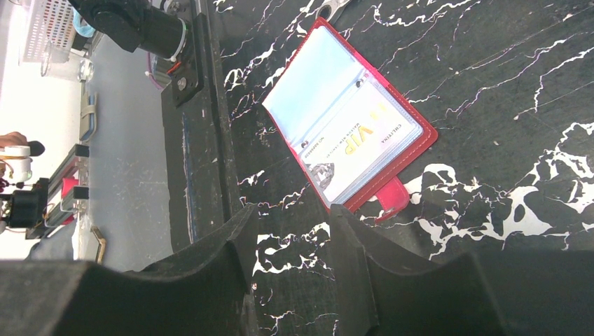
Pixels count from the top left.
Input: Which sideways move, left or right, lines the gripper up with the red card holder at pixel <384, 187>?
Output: right
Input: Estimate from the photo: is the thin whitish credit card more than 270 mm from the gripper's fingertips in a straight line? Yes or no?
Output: No
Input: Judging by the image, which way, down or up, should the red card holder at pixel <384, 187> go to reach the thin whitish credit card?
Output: up
